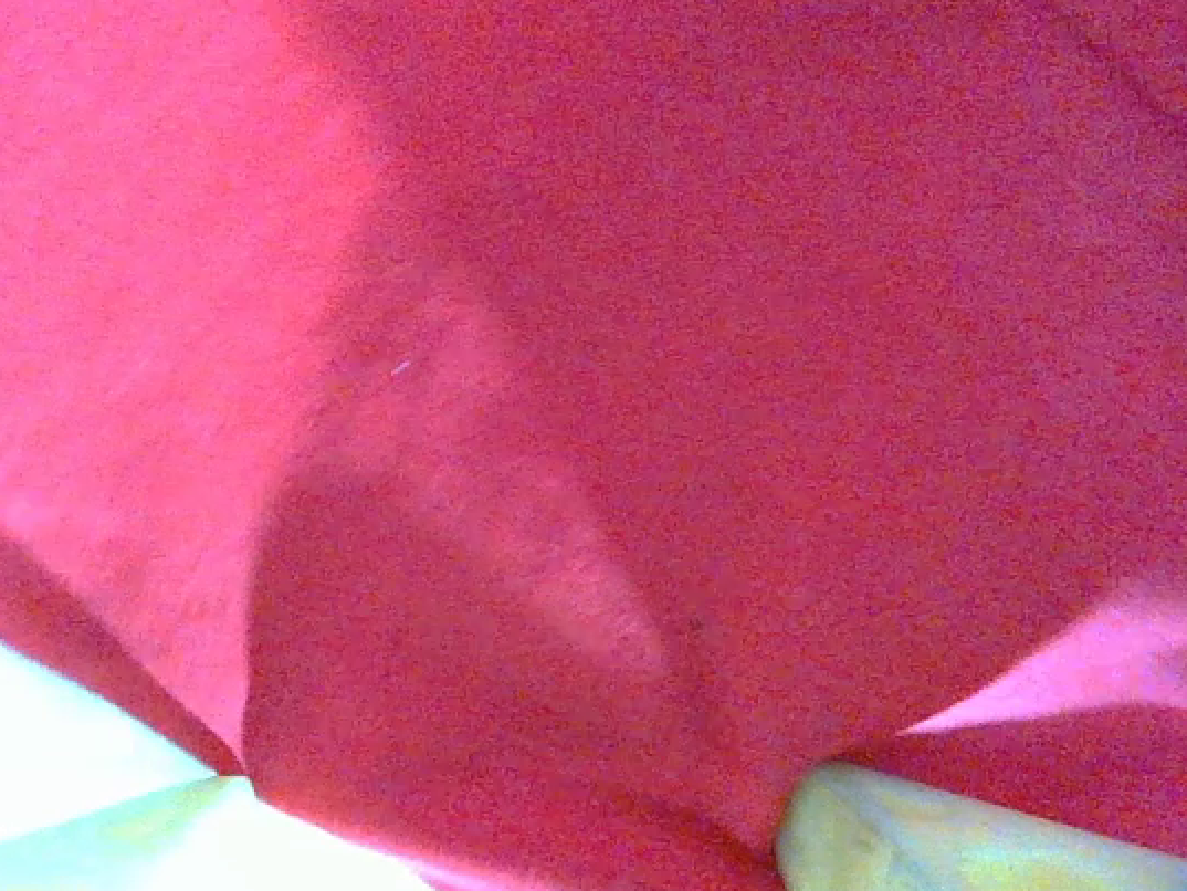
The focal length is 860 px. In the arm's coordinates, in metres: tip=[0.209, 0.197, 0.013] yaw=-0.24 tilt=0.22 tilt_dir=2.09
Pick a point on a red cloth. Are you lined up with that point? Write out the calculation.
Red cloth: pixel (533, 394)
Spot straight below the gripper: (526, 800)
Offset right in the image ≈ 0.001 m
Offset up in the image ≈ 0.043 m
Image right, in the arm's axes = (cos(yaw), sin(yaw)) = (cos(-0.24), sin(-0.24)) = (0.971, -0.238)
Image up, in the arm's axes = (-sin(yaw), cos(yaw)) = (0.238, 0.971)
Move = offset right × image right + offset up × image up = 0.001 × (0.971, -0.238) + 0.043 × (0.238, 0.971) = (0.011, 0.042) m
Goal = tip + move = (0.209, 0.197) + (0.011, 0.042) = (0.220, 0.239) m
Length of the move = √(0.011² + 0.042²) = 0.043 m
Lined up (within 0.02 m)? 0.043 ≥ 0.02, so no
